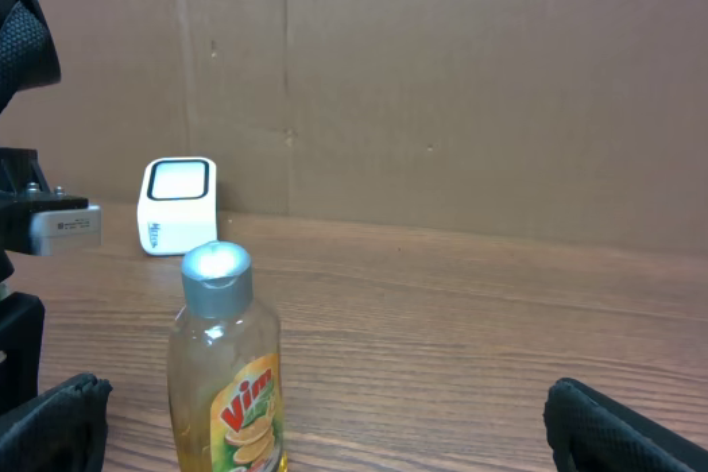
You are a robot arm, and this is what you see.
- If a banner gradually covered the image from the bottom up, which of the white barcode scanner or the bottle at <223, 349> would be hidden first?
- the bottle
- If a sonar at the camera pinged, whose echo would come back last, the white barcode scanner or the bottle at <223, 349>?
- the white barcode scanner
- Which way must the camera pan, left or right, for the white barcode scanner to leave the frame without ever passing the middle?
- right
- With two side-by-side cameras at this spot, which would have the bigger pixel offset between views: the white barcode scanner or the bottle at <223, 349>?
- the bottle
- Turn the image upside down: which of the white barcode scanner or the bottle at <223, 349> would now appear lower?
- the white barcode scanner
